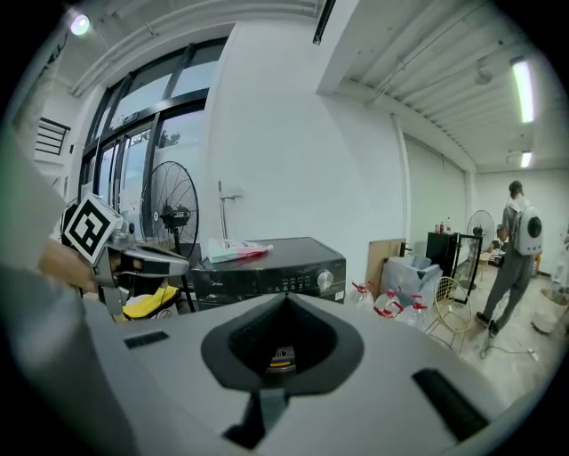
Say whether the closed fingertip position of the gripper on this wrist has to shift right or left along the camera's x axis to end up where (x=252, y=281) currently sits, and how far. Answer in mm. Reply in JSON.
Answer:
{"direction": "left", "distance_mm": 111}

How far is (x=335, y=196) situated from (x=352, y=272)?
0.845m

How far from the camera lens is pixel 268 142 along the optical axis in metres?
1.141

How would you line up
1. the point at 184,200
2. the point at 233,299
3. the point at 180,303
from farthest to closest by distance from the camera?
1. the point at 180,303
2. the point at 184,200
3. the point at 233,299

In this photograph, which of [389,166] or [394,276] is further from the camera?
[389,166]

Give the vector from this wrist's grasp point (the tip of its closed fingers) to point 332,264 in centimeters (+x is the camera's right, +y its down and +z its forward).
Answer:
(18.0, 8.9, 37.9)

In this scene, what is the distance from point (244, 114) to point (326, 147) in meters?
0.889

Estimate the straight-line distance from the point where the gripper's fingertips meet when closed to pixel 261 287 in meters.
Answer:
0.383

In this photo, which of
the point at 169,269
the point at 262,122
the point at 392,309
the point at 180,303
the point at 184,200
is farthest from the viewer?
the point at 180,303

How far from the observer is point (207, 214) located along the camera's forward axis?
1.121 meters

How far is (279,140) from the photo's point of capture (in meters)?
1.152

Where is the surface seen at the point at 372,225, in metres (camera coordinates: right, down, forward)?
(0.947, -0.009, 1.358)

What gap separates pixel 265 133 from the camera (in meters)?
1.128

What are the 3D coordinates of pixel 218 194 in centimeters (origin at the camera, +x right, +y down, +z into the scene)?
(-62.0, -28.8, 112.0)

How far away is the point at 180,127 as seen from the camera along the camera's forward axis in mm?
1289

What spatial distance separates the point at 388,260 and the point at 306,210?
113.2 cm

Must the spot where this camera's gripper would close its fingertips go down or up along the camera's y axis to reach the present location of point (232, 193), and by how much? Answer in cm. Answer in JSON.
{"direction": "up", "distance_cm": 34.8}

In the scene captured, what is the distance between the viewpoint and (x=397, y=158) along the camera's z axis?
4.440ft

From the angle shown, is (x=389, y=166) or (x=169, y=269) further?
(x=389, y=166)

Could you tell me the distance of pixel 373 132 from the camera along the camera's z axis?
4.189ft

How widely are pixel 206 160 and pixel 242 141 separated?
0.381 metres

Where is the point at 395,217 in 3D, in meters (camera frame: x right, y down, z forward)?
(1.336, -0.109, 1.403)

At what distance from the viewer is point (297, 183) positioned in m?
1.211

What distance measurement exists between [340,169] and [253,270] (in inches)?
50.28

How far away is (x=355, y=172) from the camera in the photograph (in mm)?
1281

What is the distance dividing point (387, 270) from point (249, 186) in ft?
5.684

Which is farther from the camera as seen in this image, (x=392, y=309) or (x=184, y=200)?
(x=184, y=200)
